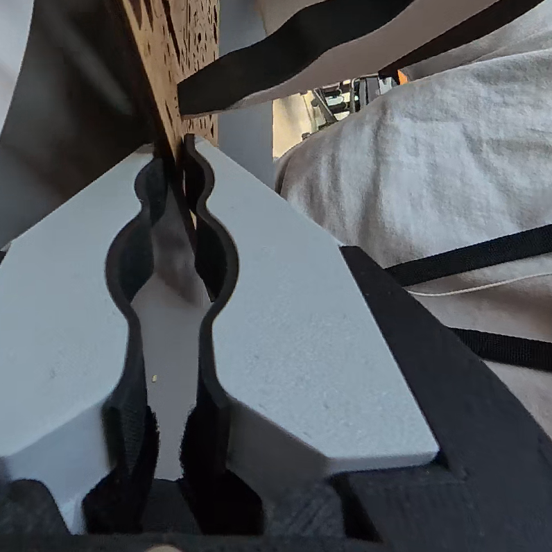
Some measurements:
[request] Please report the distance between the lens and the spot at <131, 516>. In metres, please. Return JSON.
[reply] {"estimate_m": 0.146}
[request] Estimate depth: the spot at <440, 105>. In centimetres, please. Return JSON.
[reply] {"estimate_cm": 37.9}
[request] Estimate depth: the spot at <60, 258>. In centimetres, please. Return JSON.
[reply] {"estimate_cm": 8.9}
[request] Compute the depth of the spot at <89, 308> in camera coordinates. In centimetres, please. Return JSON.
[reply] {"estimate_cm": 8.2}
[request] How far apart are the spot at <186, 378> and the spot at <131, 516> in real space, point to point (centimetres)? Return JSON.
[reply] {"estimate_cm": 6.9}
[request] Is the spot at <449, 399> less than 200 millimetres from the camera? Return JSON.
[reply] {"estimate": true}
